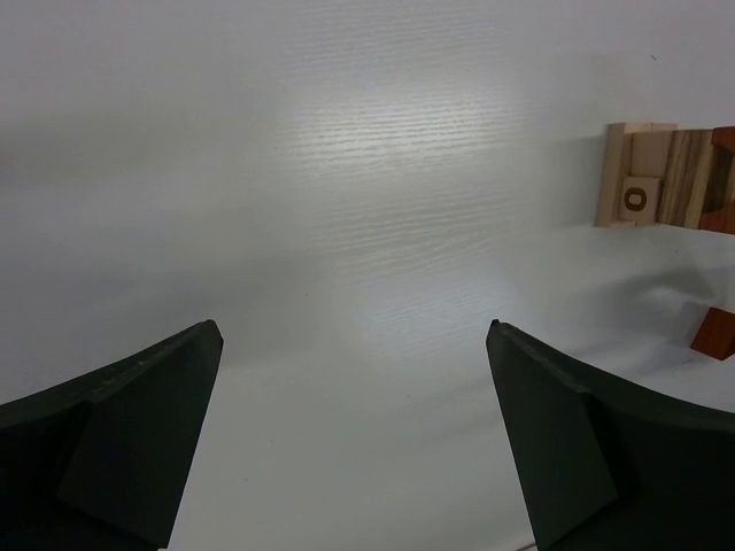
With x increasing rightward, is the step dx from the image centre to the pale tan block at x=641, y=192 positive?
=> yes
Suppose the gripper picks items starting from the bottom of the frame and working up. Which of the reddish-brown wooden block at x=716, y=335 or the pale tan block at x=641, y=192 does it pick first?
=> the reddish-brown wooden block
